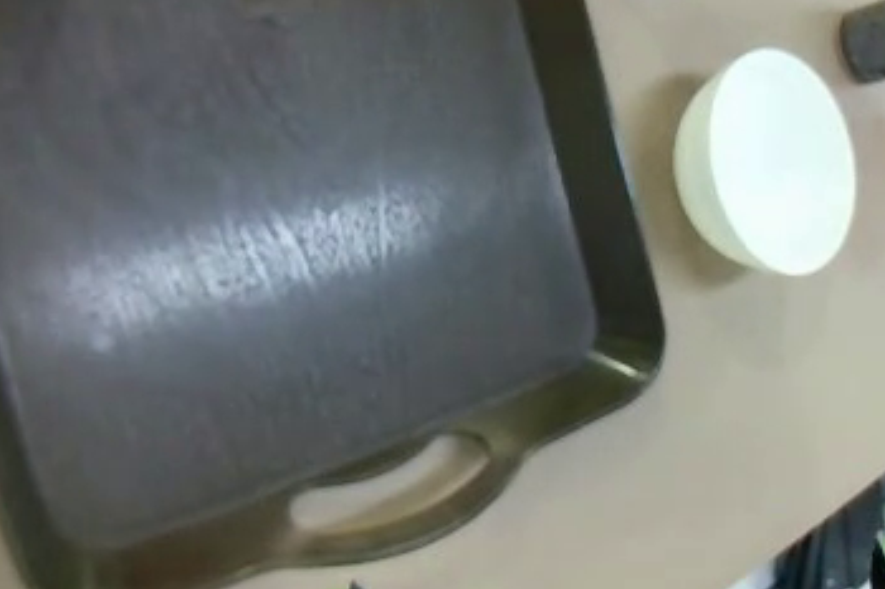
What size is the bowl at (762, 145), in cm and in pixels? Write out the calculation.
Actual size ~ 11.3 cm
Edge pixels: (766, 49), (766, 271)
Apparent size = 271 - 49 = 222 px
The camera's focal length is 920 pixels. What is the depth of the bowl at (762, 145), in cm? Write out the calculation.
Depth = focal length * actual size / apparent size = 920 * 11.3 / 222 = 46.8 cm
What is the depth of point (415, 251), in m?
0.378
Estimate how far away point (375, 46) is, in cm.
37.5
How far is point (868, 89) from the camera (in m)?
0.575
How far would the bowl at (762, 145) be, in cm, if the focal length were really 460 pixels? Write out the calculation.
Depth = focal length * actual size / apparent size = 460 * 11.3 / 222 = 23.4 cm
